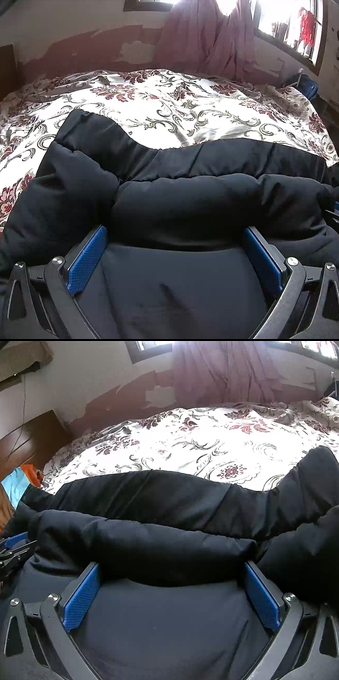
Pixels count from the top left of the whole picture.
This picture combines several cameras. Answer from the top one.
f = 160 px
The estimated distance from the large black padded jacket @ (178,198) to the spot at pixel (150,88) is 45.5 cm.
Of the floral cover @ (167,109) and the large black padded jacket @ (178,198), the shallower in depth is the large black padded jacket.
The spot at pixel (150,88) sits 46.0 cm from the camera.
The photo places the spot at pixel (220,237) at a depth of 10.2 cm.
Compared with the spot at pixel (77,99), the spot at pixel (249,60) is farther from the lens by 50.5 cm.
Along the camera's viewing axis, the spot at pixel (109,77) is 61.2 cm out.
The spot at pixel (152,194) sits 10.6 cm from the camera.
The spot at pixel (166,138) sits 31.2 cm from the camera.
